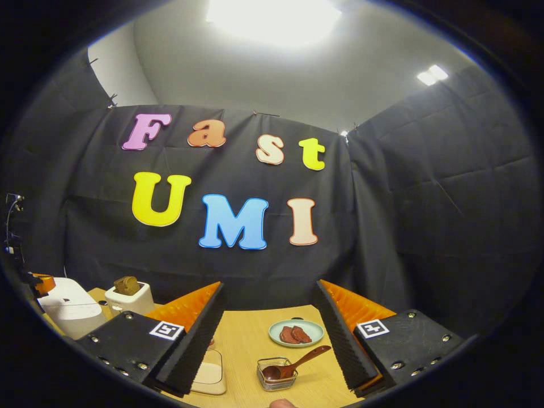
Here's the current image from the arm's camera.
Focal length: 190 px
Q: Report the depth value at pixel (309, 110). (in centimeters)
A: ~232.8cm
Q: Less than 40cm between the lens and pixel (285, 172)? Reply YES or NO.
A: NO
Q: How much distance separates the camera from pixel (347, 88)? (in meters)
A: ~1.772m
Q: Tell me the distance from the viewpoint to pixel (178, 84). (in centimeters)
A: ~184.6cm
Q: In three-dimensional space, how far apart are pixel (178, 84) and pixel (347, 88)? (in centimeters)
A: ~237.6cm
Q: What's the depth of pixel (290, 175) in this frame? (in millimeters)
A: ~1094mm
